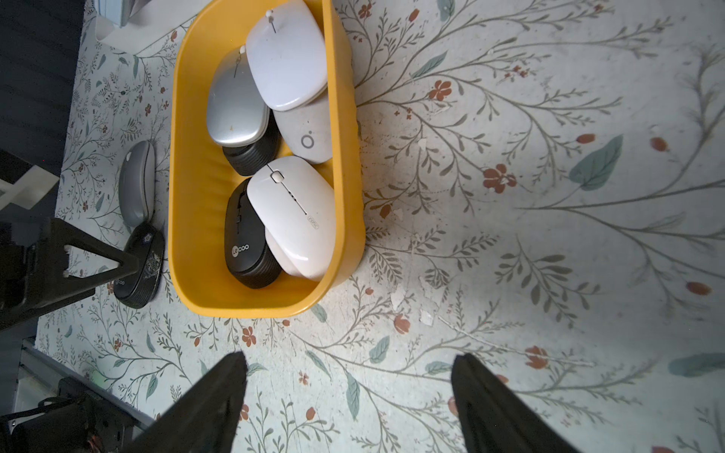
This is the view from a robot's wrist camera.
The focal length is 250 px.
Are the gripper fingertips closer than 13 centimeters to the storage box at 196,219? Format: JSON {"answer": false}
